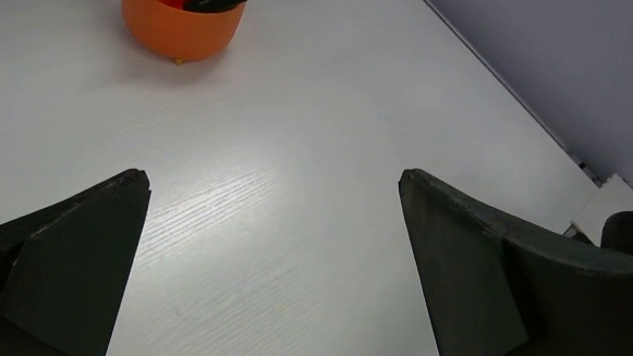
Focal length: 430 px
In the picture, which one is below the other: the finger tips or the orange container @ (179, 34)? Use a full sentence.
The finger tips appear below the orange container @ (179, 34) in the picture.
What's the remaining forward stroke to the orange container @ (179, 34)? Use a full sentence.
Along where the gripper points, the separation between its tips and the orange container @ (179, 34) is 30.7 centimeters.
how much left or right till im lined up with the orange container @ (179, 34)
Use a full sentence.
The lateral offset of the orange container @ (179, 34) from the gripper fingertips is 11.8 centimeters left.
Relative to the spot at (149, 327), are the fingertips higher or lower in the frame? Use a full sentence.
In the frame, the fingertips appear higher than the spot at (149, 327).
